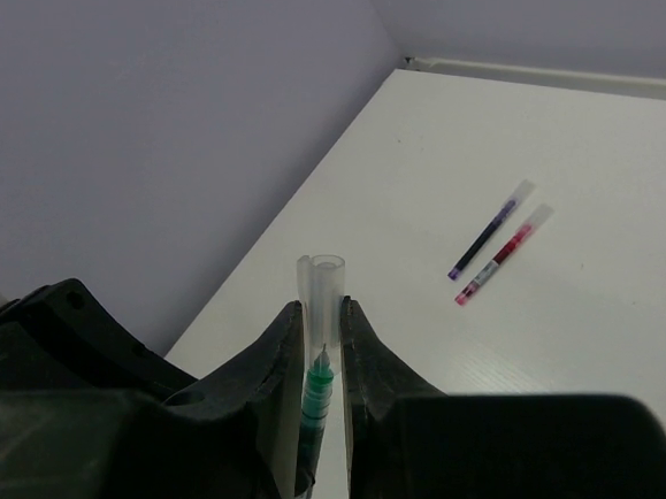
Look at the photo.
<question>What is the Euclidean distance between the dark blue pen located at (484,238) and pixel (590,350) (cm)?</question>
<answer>16.2 centimeters</answer>
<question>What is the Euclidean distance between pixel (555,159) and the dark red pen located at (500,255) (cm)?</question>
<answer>13.1 centimeters</answer>
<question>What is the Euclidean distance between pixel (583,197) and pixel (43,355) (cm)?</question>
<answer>47.8 centimeters</answer>
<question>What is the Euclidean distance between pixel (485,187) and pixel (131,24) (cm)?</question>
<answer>47.8 centimeters</answer>
